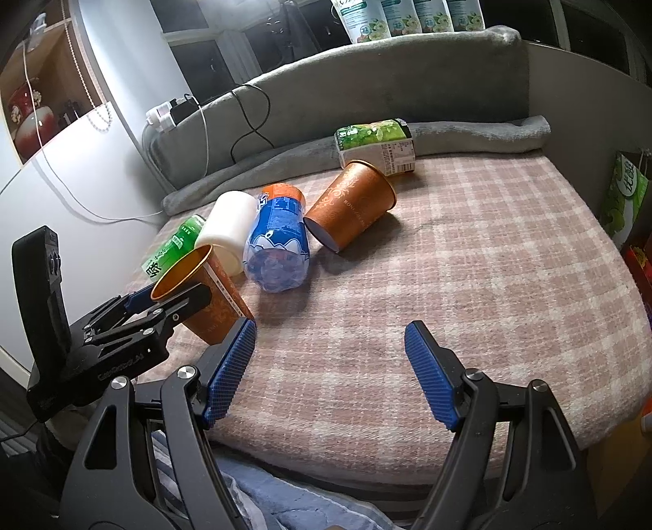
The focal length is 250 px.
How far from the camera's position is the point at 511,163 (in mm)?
280

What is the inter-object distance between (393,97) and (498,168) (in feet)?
0.660

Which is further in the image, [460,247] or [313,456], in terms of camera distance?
[460,247]

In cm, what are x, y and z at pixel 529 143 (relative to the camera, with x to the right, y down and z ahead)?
(31.0, -17.5, 26.2)

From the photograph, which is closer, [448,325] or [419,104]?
[448,325]

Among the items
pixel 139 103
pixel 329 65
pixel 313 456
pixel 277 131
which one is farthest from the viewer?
pixel 139 103

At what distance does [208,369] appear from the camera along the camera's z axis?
0.242 feet

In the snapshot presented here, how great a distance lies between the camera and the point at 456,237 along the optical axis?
231 millimetres

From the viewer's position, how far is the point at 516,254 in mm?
189

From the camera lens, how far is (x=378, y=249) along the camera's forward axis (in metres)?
0.256

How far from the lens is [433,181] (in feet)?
1.009

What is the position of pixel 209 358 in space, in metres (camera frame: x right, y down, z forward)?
(-0.043, 0.037, 0.079)

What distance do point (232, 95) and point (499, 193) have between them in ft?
1.555

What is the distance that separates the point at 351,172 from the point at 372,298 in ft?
0.433

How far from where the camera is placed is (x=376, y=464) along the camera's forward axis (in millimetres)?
122

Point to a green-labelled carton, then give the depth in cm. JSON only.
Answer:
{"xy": [377, 146], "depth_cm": 29.1}

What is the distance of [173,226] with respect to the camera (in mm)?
510
